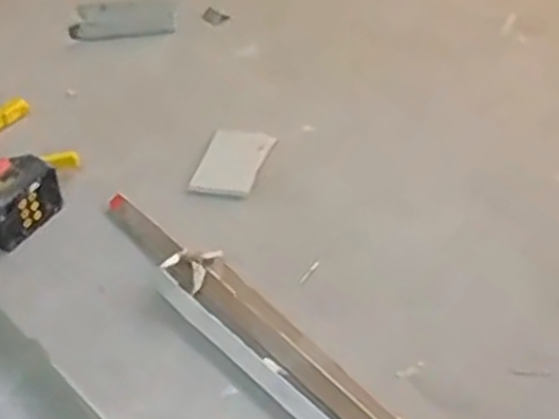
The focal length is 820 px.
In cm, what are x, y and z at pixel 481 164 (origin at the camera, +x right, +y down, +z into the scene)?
(26.2, -5.8, 108.6)

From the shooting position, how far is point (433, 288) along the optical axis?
931mm

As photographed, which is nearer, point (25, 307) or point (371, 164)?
point (25, 307)

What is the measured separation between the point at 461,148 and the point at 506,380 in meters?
0.399

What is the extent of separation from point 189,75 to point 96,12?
328mm

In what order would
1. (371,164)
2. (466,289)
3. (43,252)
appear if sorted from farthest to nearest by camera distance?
1. (371,164)
2. (43,252)
3. (466,289)

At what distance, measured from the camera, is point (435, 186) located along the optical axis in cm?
106.8

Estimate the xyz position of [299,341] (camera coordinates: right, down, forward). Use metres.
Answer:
(0.022, 0.143, 0.874)

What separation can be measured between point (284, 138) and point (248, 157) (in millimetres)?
77

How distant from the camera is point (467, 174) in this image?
3.529 feet

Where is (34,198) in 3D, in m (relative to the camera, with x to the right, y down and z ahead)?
(-0.316, -0.013, 1.047)

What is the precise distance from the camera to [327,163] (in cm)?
113.6

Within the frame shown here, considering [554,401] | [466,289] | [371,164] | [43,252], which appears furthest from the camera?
[371,164]

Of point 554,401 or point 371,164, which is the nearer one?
point 554,401

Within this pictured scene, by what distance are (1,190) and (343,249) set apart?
432 mm

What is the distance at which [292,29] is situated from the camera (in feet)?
5.017

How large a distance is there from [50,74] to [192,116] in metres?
0.309

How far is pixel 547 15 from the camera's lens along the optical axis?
54.52 inches

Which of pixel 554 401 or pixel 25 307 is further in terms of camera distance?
pixel 25 307

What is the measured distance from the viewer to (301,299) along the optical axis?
932mm

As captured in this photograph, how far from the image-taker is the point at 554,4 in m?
1.417

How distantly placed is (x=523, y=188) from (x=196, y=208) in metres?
0.411

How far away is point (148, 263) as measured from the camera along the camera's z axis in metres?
0.993
